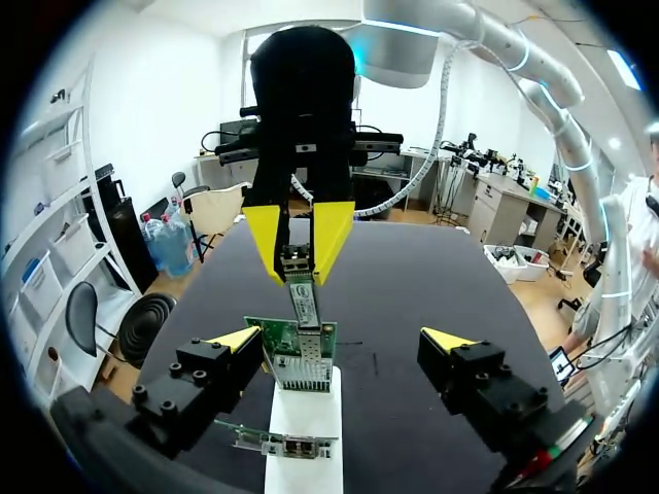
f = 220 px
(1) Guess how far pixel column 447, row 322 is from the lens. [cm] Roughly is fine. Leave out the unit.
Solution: 31
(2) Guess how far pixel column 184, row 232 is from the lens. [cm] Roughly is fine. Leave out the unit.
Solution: 136
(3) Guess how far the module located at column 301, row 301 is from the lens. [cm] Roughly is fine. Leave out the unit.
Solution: 12
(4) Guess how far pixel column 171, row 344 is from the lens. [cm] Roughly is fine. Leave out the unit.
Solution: 24
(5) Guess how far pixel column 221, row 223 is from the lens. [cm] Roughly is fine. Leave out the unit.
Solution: 127
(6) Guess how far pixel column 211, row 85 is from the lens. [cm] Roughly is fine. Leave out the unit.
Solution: 188
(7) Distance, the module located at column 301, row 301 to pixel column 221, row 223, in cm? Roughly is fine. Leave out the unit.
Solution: 139
